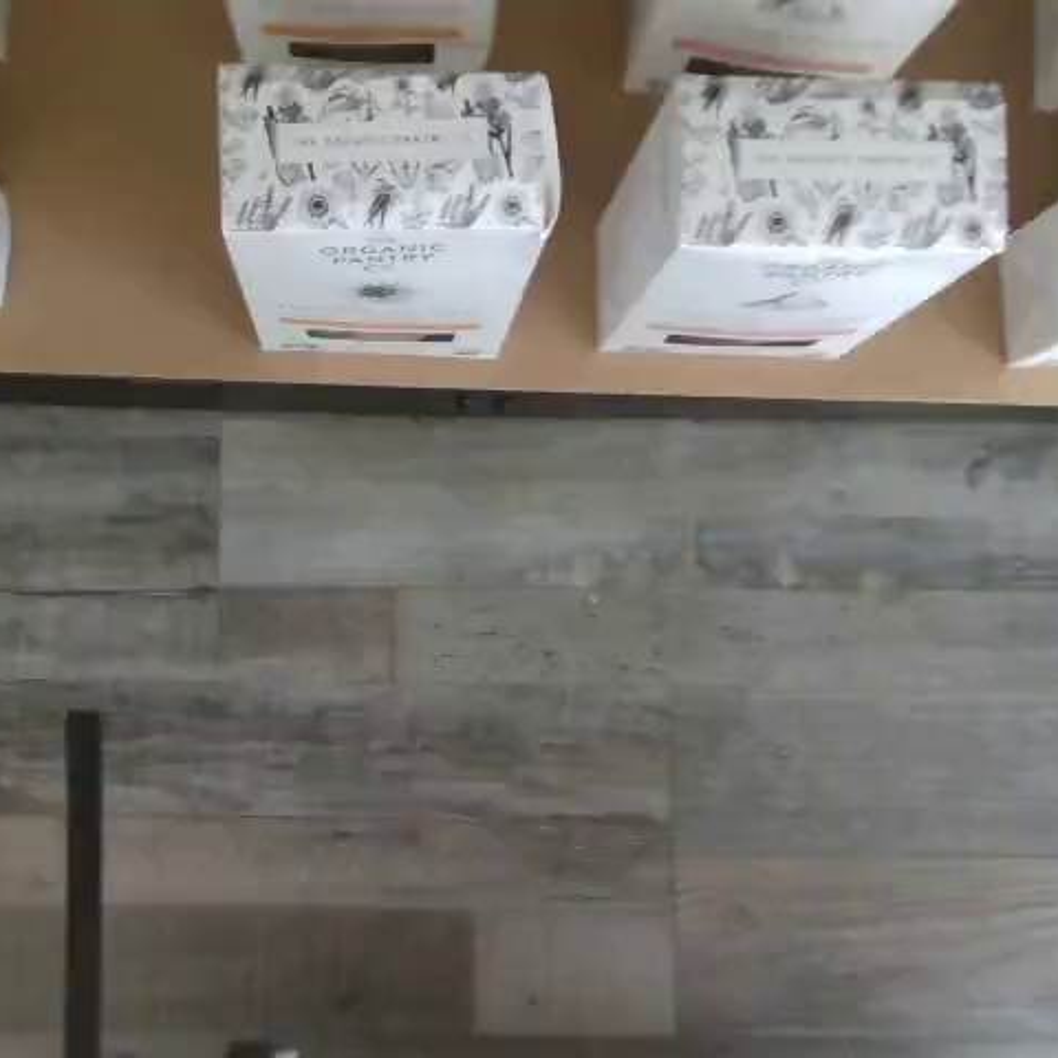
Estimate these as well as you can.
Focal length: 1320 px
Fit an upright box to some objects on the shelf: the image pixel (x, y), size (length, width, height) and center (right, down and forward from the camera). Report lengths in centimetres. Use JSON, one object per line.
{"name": "white patterned box", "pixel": [364, 210], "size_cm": [12.4, 6.5, 19.2], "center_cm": [-6.3, -12.4, 57.5]}
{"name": "white patterned box", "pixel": [787, 217], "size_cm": [12.5, 6.6, 18.9], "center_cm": [9.9, -12.2, 59.8]}

